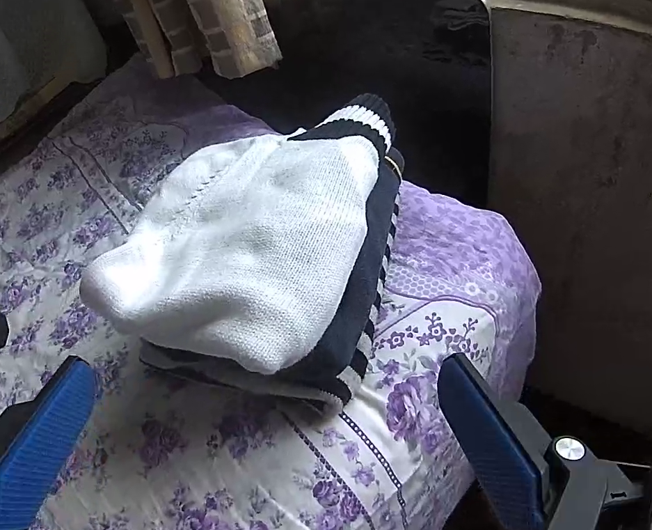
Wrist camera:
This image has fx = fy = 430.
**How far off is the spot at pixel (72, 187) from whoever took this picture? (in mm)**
615 millimeters.

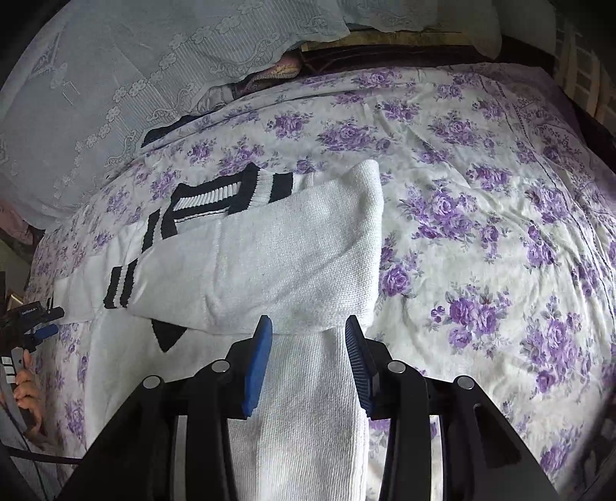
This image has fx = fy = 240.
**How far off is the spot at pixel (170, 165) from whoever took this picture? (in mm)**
357 millimeters.

